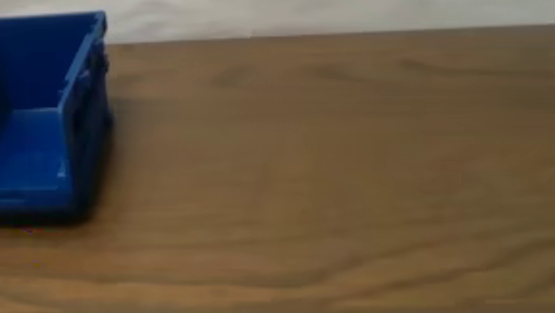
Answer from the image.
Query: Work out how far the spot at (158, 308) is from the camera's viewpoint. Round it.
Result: 33 cm.
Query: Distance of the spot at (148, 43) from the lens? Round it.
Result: 60 cm.
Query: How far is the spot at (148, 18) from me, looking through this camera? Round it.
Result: 59 cm.
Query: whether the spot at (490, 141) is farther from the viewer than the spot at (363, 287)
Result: Yes.
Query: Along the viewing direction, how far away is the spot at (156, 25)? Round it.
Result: 59 cm.
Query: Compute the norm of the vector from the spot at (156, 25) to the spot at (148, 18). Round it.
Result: 1 cm.
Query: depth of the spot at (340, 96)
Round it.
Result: 52 cm.
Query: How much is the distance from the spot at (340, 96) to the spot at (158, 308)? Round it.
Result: 26 cm.
